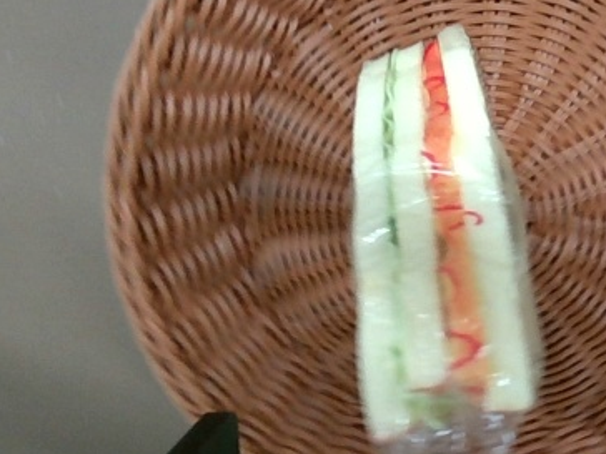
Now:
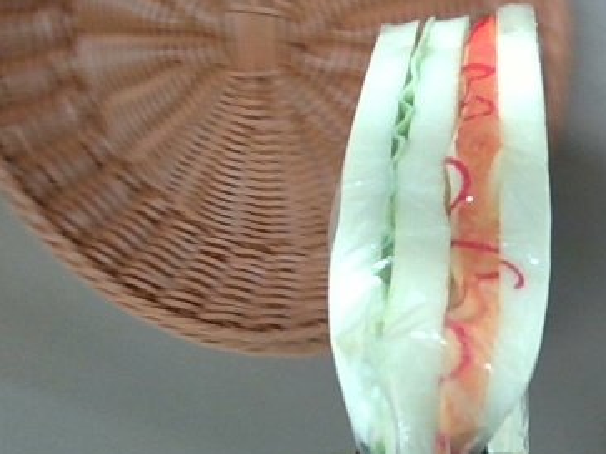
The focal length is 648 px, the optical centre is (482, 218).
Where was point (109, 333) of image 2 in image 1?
out of view
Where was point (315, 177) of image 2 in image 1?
hidden
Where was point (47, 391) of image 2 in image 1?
out of view
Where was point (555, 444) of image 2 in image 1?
out of view
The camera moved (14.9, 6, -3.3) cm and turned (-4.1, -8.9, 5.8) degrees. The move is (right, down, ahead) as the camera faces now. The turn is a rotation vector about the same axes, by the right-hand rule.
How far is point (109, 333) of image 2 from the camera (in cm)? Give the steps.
Match in image 1: out of view, so can't triangulate
Depth: about 39.6 cm
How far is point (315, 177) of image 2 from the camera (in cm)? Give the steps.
Match in image 1: hidden, so can't triangulate
Depth: about 32.9 cm
